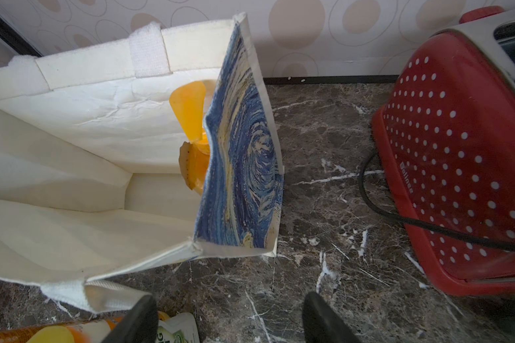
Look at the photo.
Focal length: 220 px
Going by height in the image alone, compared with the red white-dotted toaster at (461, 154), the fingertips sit lower.
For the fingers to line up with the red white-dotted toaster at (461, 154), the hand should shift 22.3 cm to the right.
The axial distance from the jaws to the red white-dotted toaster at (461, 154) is 14.0 cm.
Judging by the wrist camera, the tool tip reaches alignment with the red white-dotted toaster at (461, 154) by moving up.
